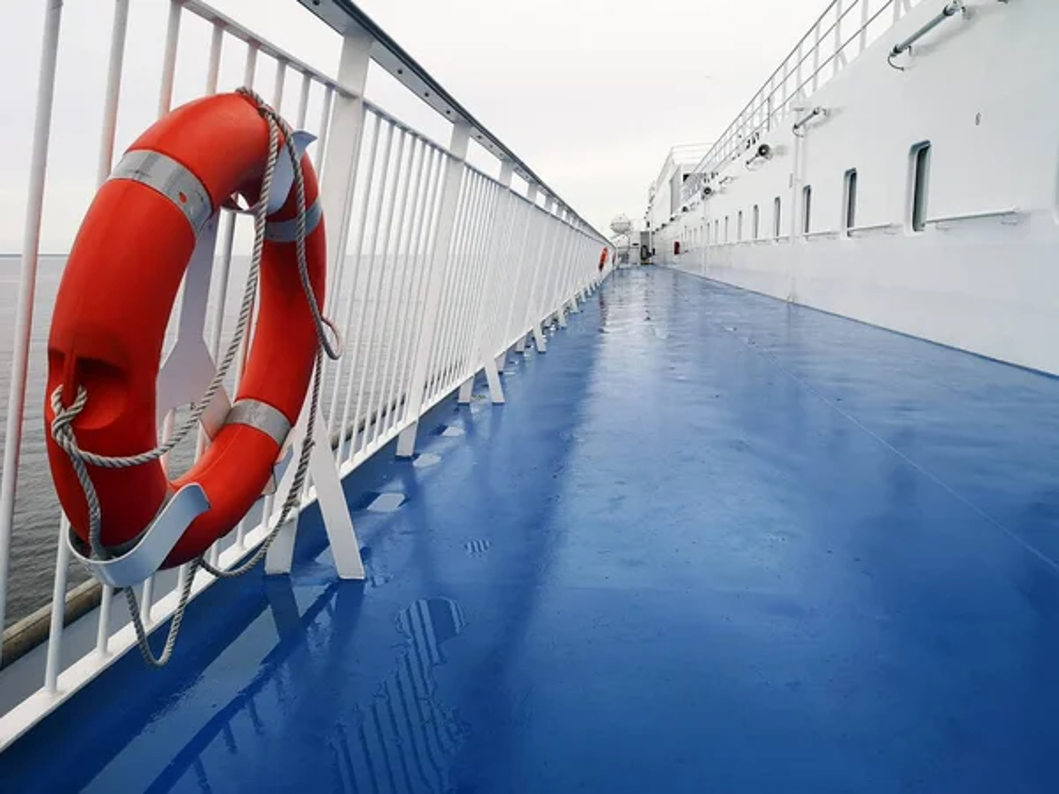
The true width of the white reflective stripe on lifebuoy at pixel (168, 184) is 0.05 m.
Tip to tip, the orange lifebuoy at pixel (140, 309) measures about 0.67 m.
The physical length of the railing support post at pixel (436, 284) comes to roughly 1.25 m.
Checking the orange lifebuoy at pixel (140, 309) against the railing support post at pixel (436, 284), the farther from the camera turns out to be the railing support post.
